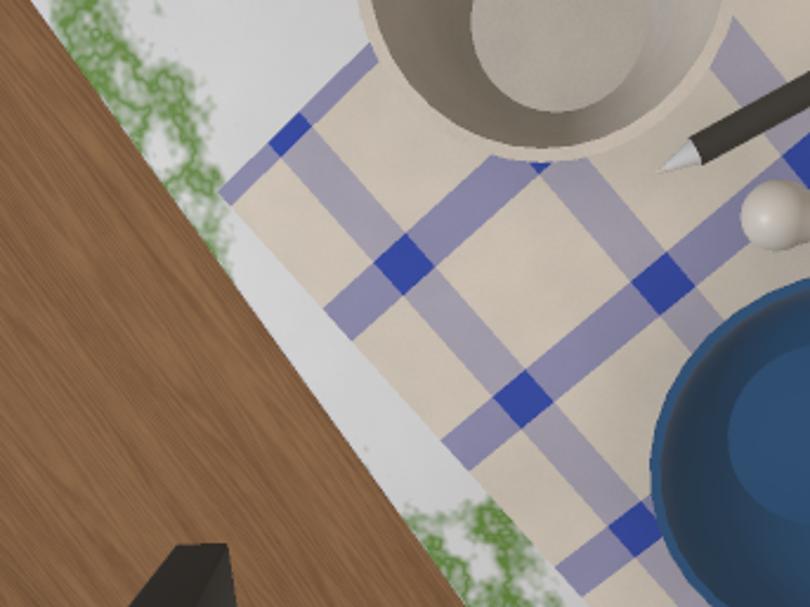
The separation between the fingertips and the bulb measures 148 millimeters.
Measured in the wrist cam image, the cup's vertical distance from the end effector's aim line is 88 millimeters up.
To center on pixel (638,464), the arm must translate right.
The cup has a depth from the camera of 254 millimeters.
